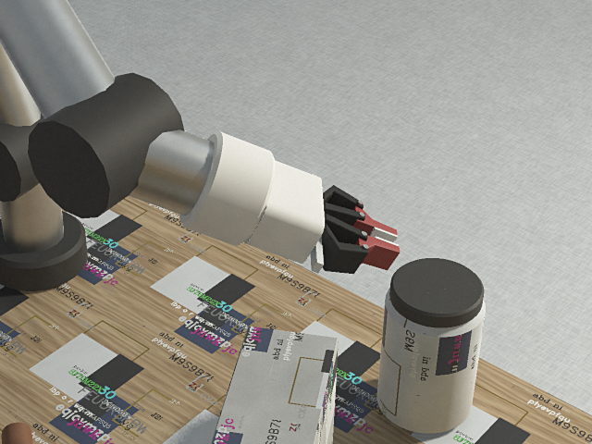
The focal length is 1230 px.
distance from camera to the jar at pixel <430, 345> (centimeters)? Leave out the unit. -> 99.3
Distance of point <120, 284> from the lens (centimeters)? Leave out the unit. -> 121.3
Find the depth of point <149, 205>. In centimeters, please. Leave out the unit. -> 132.2
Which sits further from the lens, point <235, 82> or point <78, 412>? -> point <235, 82>
